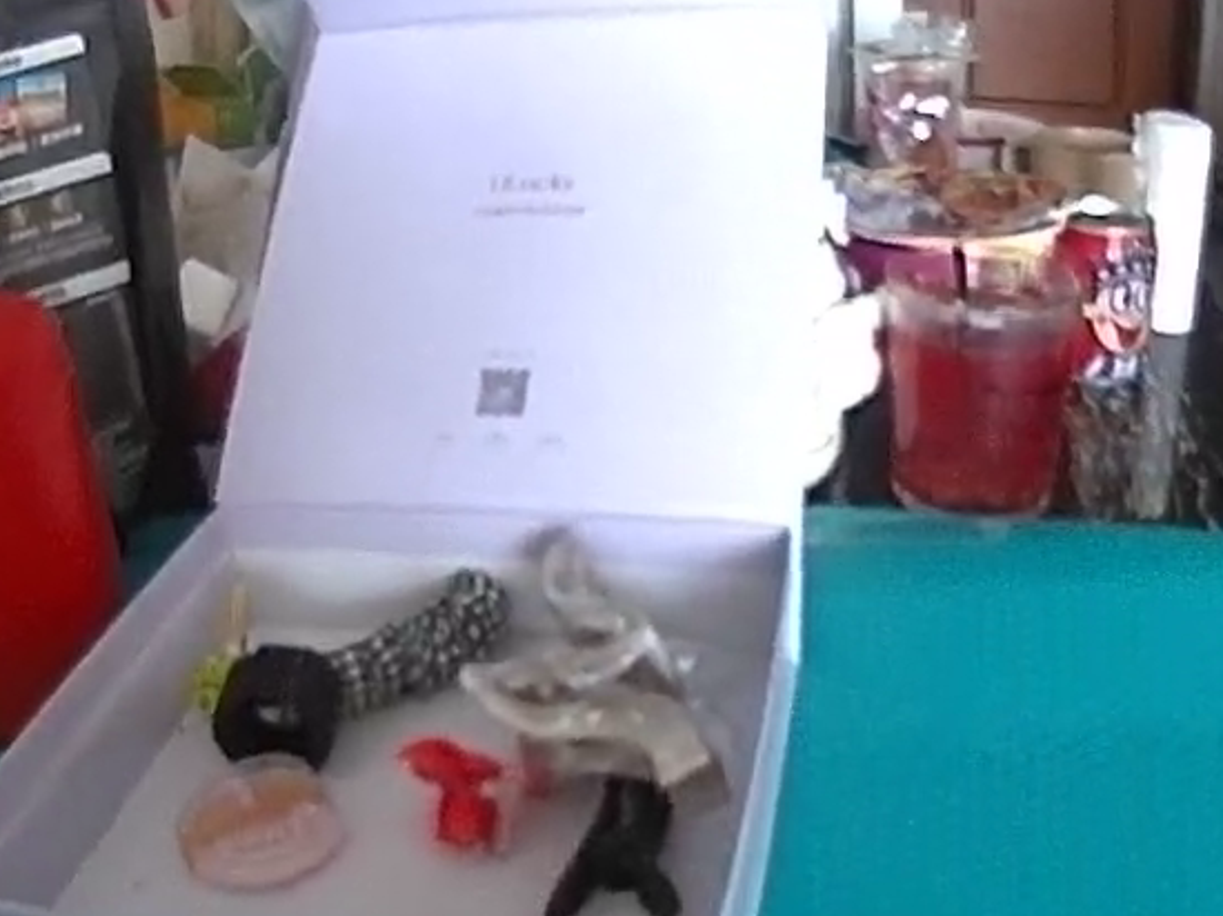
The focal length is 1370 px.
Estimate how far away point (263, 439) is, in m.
0.514
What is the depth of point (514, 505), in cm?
49.0
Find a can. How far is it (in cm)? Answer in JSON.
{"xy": [1110, 241], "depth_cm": 68.2}
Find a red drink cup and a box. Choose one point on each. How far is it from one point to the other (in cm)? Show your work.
Red drink cup: at (975, 341), depth ~ 53.7 cm
Box: at (541, 261), depth ~ 50.8 cm
Difference across the image ~ 17.6 cm
Depth difference = 53.7 - 50.8 = 2.9 cm
Distance = sqrt(difference across the image**2 + depth difference**2) = sqrt(17.6**2 + 2.9**2) = 17.8 cm
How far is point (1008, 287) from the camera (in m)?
0.541
